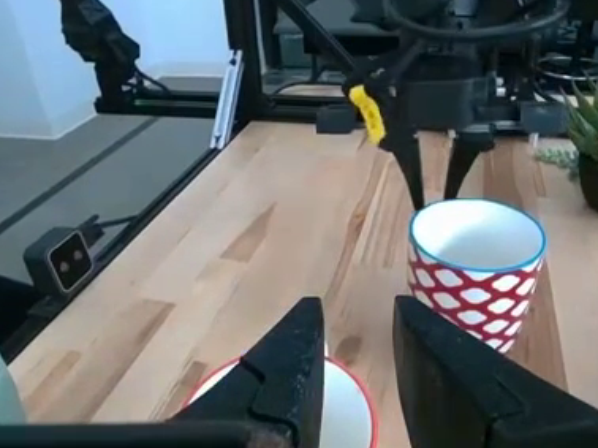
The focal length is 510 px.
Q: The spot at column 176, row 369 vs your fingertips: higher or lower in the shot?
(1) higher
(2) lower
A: 2
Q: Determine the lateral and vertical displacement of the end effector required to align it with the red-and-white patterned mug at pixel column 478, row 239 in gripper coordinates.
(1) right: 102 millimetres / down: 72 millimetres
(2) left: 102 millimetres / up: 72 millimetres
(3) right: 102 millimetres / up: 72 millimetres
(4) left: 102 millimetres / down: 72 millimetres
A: 1
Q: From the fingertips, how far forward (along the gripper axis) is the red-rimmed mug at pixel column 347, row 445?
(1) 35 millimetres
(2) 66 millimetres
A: 2
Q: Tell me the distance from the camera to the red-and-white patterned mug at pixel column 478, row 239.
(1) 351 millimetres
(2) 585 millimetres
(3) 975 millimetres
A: 1
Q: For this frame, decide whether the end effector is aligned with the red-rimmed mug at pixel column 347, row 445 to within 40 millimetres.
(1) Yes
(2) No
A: 2
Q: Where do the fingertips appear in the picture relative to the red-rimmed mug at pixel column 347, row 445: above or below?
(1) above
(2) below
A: 1
